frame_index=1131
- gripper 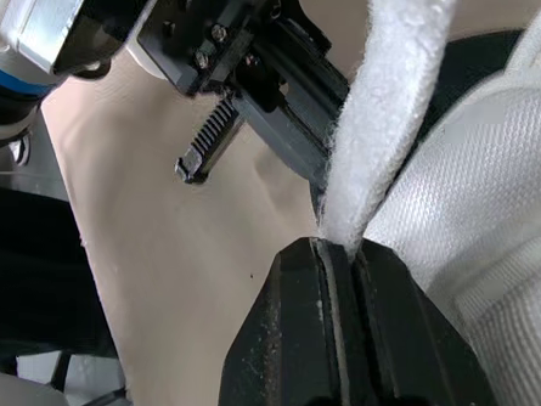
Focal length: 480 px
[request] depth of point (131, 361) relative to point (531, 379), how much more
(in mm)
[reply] approximately 190 millimetres
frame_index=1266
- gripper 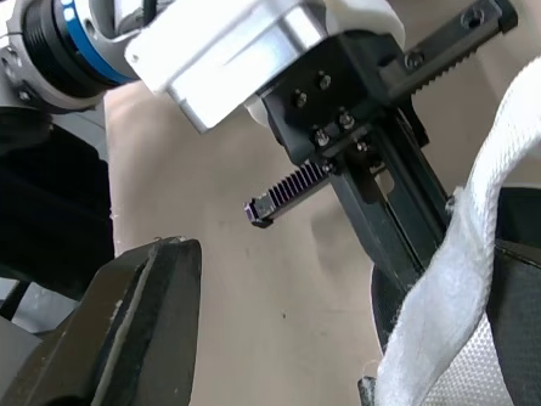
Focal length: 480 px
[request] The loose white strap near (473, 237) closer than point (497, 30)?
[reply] yes
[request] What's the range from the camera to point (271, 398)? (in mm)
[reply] approximately 207 millimetres
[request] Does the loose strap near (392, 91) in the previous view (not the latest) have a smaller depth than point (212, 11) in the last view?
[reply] yes
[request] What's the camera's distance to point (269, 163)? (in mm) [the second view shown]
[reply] approximately 255 millimetres
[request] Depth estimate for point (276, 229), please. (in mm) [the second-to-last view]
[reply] approximately 206 millimetres
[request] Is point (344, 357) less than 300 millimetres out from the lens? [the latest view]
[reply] yes
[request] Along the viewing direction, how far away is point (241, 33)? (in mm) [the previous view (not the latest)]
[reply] approximately 146 millimetres
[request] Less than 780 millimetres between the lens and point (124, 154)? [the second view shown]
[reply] yes
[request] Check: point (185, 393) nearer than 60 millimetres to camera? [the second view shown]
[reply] no
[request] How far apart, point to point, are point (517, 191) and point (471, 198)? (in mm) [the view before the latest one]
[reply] approximately 8 millimetres
